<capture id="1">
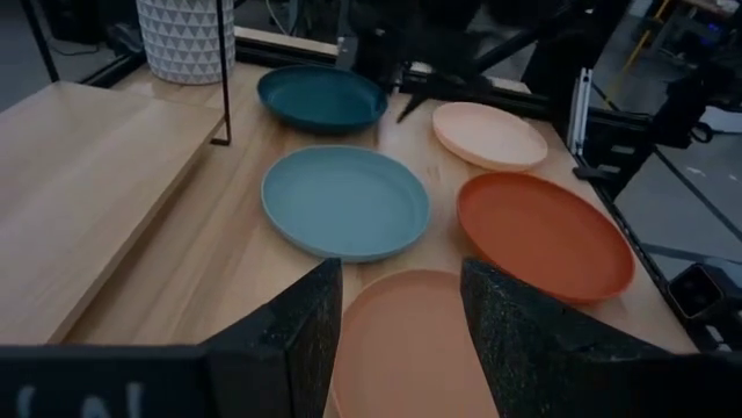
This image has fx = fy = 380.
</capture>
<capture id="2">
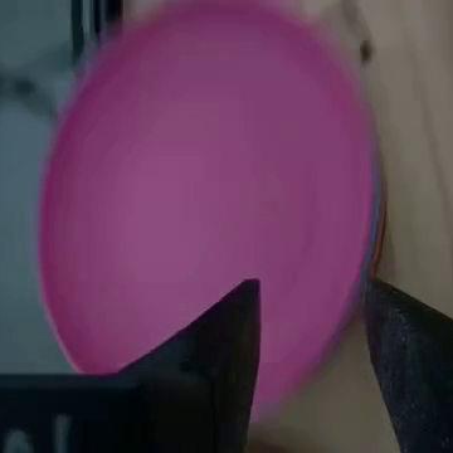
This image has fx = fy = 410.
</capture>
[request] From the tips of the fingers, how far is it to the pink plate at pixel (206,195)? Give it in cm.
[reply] about 10.5 cm
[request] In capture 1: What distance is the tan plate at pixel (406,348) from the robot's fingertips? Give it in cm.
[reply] about 21.4 cm
